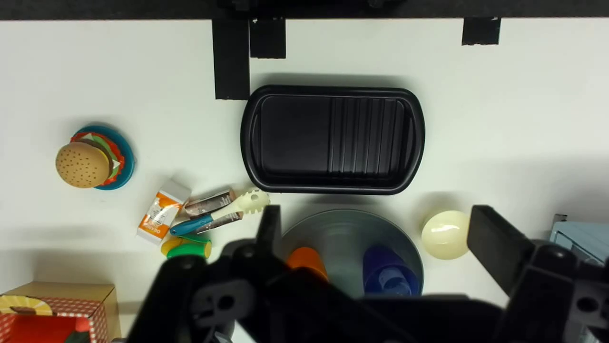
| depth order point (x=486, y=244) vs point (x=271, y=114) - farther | point (x=271, y=114) |
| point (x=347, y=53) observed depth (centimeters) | 48 |
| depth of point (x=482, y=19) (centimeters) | 47 |
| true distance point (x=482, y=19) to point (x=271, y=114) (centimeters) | 31 |
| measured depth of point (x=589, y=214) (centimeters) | 55 |
